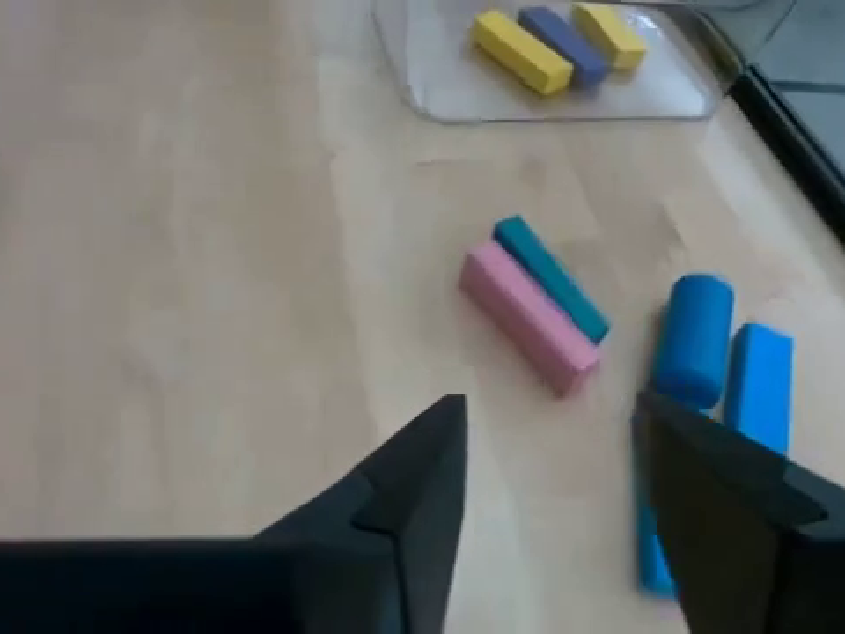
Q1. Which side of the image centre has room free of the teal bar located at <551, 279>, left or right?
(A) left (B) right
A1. (A) left

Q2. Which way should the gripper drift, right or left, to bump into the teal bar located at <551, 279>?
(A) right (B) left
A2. (A) right

